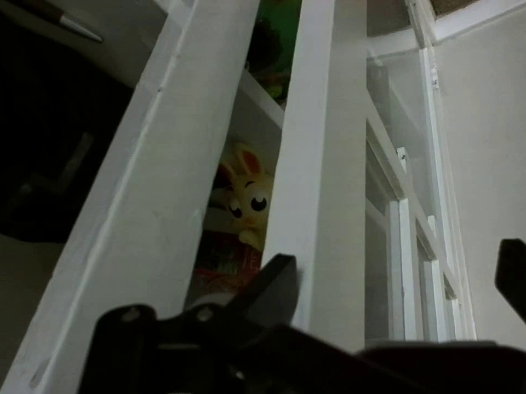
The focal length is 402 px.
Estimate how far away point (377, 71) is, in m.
0.607
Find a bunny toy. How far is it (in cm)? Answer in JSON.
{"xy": [251, 202], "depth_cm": 35.5}
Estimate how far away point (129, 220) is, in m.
0.159
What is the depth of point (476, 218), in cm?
68.9
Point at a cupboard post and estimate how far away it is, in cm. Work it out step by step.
Location: (182, 163)
Endpoints: (94, 182), (201, 228)
Span in the image = √((201 − 94)² + (228 − 182)²) = 116 px
Real span ≈ 5.0 cm
Depth = focal length × real span ÷ span in the image = 402 × 5.0 ÷ 116 = 17.3 cm
